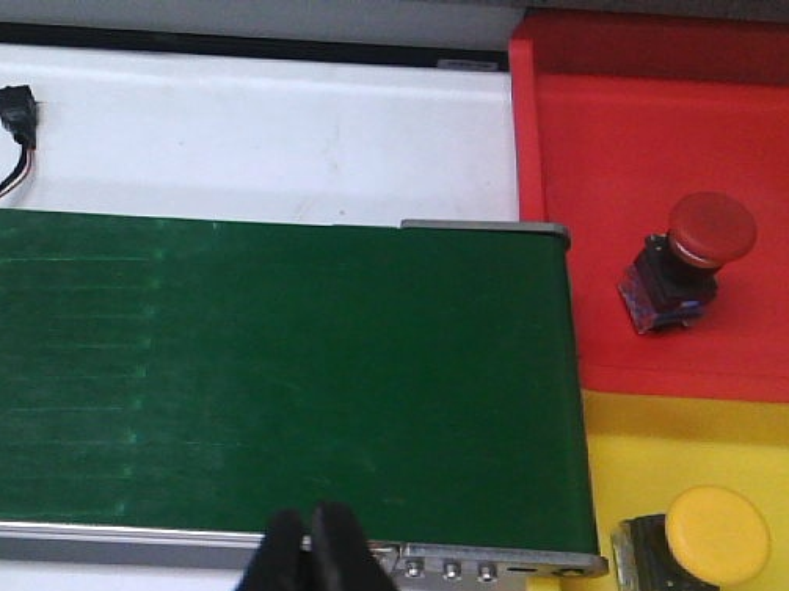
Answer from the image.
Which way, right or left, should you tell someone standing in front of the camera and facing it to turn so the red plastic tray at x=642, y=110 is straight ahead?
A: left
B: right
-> A
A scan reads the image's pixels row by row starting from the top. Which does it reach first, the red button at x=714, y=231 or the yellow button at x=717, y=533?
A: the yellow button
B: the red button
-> B
